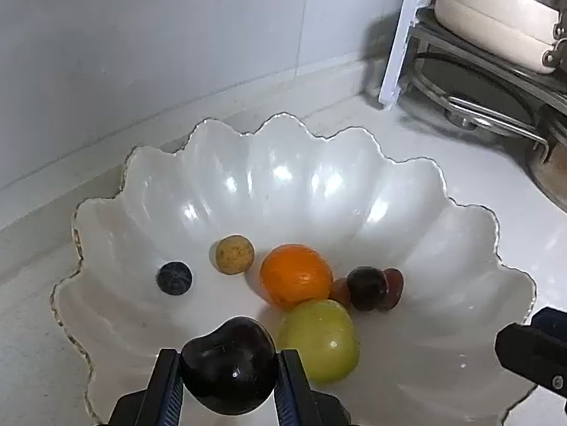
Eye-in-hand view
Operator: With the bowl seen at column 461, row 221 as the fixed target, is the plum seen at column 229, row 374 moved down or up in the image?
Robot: Up.
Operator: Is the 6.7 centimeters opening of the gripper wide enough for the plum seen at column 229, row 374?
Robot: Yes.
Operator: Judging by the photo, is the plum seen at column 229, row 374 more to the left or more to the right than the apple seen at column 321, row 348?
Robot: Left.
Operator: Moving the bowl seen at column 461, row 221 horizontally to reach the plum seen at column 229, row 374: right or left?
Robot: Left.
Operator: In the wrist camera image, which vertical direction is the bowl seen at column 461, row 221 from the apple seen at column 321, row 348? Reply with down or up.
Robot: Up.
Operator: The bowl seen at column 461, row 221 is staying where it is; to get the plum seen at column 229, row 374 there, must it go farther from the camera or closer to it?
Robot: Farther.
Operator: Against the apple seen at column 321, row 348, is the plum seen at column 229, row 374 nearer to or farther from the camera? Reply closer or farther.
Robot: Closer.
